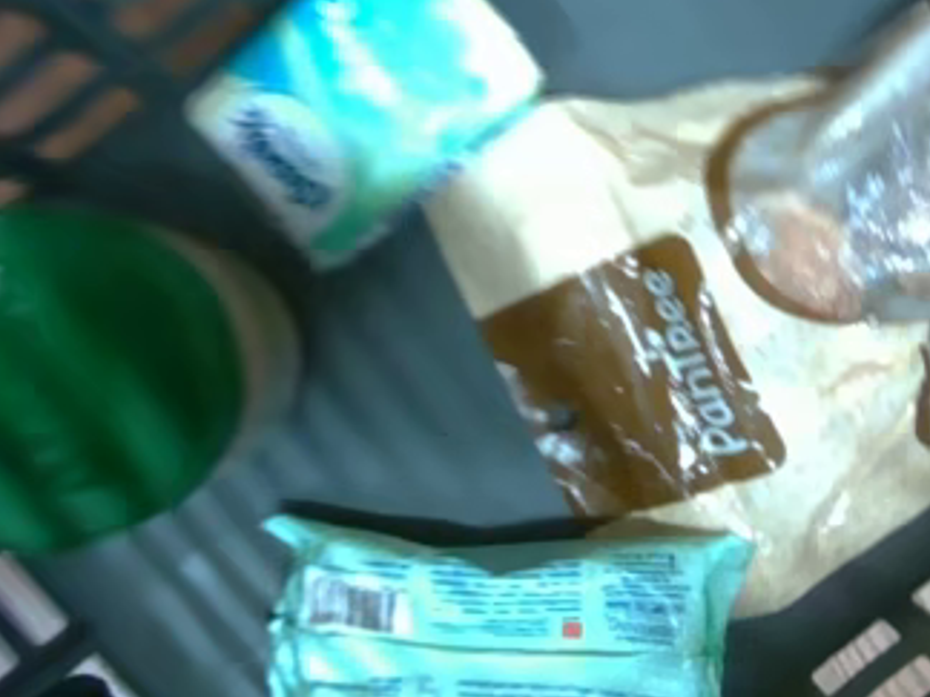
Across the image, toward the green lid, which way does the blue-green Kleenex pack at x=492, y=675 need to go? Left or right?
Left
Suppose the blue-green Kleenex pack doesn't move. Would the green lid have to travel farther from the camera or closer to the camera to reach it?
Farther
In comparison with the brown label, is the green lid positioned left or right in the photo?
Left
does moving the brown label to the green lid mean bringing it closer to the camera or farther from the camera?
Closer
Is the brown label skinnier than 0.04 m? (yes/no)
No
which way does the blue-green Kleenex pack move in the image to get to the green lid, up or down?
Up
